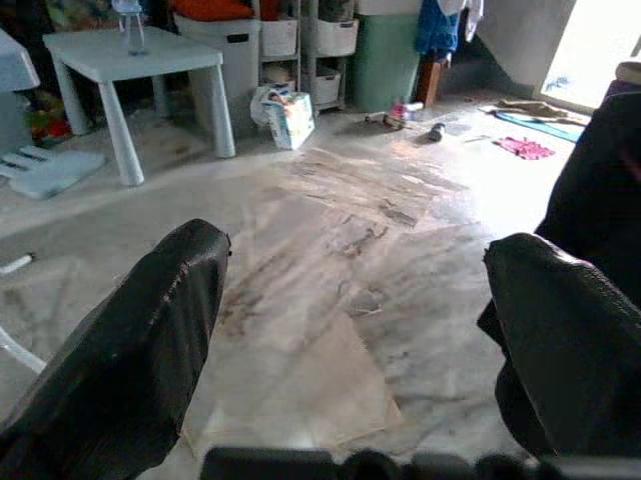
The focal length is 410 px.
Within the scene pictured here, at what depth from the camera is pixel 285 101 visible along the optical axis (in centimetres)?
183.0

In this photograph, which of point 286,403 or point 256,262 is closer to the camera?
point 286,403

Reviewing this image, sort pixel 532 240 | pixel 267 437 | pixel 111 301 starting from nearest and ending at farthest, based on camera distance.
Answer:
pixel 111 301 → pixel 532 240 → pixel 267 437

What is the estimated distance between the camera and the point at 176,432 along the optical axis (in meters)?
0.076

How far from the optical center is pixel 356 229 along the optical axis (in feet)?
4.626

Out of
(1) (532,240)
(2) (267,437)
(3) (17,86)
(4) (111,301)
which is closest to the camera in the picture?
(4) (111,301)

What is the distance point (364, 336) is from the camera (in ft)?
3.434

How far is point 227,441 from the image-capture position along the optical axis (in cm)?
82.6

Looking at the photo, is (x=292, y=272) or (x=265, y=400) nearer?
(x=265, y=400)

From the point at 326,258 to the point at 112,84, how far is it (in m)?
0.944

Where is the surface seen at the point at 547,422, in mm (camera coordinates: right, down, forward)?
(44, 36, 78)

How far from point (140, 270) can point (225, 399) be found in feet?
2.998

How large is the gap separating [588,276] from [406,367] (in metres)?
0.970

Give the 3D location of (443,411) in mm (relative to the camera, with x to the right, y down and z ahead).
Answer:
(273, 388, 893)

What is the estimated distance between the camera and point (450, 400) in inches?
35.92

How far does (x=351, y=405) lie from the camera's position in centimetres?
89.5

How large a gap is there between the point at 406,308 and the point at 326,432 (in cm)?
41.7

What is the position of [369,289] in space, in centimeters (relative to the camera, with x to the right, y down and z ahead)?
(14.5, 15.6, 118.2)

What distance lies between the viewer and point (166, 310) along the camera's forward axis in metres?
0.066

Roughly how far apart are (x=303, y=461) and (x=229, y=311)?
1.088 m

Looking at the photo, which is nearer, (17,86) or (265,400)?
(17,86)

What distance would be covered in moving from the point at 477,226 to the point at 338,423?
35.82 inches

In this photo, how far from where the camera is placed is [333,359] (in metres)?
0.988
